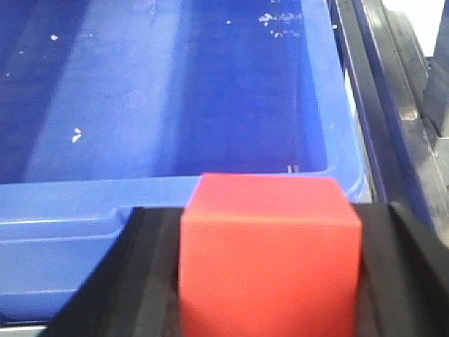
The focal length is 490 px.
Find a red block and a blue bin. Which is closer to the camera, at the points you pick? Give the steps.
Red block: at (270, 255), depth ≈ 8.7 cm
Blue bin: at (142, 47), depth ≈ 57.6 cm
Comparison: 8.7 < 57.6
Answer: red block
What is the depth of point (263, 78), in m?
0.534
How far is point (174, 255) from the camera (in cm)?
9.1
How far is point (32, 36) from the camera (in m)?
0.589
